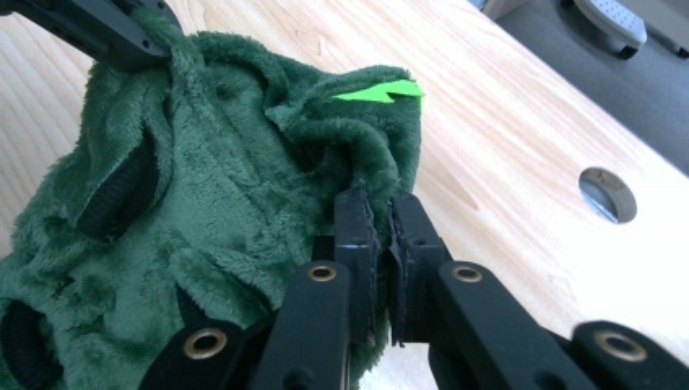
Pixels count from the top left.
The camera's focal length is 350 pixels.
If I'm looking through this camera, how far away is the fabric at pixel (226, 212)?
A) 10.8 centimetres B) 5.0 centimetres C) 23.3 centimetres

A) 10.8 centimetres

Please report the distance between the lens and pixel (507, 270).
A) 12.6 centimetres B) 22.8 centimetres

B) 22.8 centimetres

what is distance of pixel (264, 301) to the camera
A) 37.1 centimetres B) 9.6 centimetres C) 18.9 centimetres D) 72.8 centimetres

B) 9.6 centimetres

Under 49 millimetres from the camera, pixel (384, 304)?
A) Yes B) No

B) No

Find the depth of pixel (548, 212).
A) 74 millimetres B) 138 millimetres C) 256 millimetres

C) 256 millimetres

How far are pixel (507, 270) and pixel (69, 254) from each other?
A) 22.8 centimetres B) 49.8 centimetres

A) 22.8 centimetres

